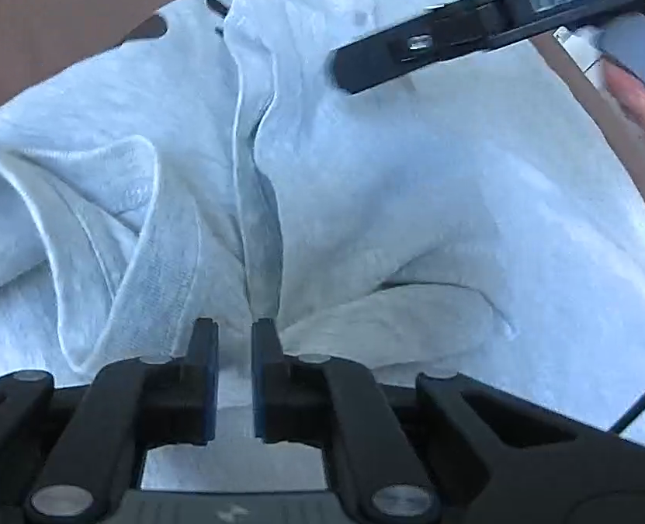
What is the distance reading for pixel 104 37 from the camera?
0.250 meters

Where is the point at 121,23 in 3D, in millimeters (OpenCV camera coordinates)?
(-98, -118, 262)

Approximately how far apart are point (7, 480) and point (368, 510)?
4.7 cm

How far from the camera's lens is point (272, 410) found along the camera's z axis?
102mm

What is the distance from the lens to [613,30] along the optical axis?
0.618 ft

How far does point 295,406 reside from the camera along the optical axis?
0.333ft

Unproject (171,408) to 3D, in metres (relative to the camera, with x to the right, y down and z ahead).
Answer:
(-0.025, 0.025, 0.094)

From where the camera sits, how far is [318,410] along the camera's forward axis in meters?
0.099

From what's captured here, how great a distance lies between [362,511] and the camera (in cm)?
6.3

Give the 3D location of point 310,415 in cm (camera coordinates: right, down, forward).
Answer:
(-0.2, 2.7, 10.1)

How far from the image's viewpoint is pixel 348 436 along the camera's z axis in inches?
3.07

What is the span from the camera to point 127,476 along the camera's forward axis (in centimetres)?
6.7

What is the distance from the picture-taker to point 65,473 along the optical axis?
64 mm
